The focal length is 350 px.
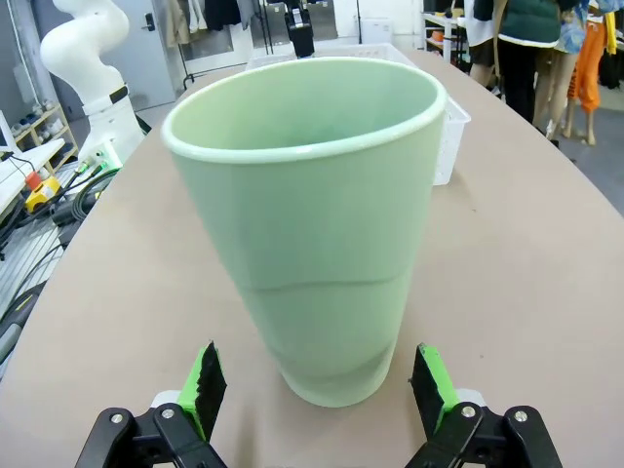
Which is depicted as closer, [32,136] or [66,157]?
[32,136]

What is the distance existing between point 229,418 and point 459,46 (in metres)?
2.975

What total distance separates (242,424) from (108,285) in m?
0.183

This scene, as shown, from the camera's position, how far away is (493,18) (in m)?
1.408

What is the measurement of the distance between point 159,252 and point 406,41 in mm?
4121

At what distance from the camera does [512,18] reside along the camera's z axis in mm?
1206

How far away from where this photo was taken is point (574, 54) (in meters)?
1.387

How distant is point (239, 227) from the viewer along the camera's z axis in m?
0.089

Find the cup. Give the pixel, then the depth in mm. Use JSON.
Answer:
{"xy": [307, 224], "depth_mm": 84}

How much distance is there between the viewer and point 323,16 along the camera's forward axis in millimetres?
3249

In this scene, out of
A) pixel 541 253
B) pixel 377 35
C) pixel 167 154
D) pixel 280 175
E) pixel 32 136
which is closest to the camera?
pixel 280 175

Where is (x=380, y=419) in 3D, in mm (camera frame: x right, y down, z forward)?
(37, 94, 175)

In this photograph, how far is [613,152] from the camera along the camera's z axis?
1.948 metres

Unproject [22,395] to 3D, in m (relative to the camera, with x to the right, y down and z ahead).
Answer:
(-0.230, 0.118, 0.194)

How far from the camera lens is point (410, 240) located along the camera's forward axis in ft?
0.348

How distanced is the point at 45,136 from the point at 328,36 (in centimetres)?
304.8

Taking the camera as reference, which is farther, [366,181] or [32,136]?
[32,136]

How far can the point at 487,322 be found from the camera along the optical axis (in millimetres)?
209
